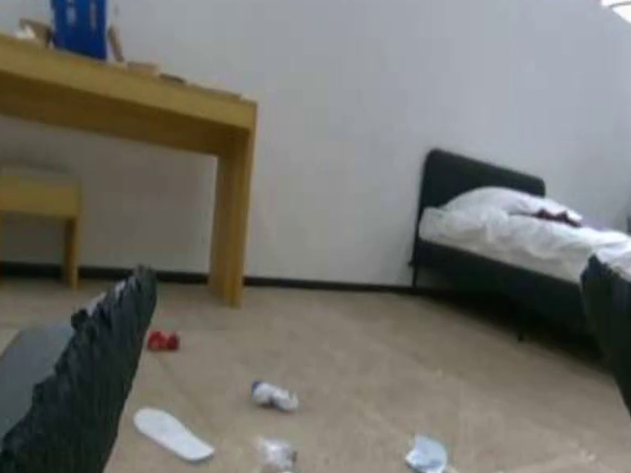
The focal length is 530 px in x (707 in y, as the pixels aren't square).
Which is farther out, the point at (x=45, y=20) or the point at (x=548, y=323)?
the point at (x=548, y=323)
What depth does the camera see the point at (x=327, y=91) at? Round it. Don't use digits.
three hundred thirty-nine centimetres
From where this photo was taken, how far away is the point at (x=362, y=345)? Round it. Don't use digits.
two hundred forty-four centimetres
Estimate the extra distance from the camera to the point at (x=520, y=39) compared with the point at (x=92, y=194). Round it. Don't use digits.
one hundred sixty centimetres
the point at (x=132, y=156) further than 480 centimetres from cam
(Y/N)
N
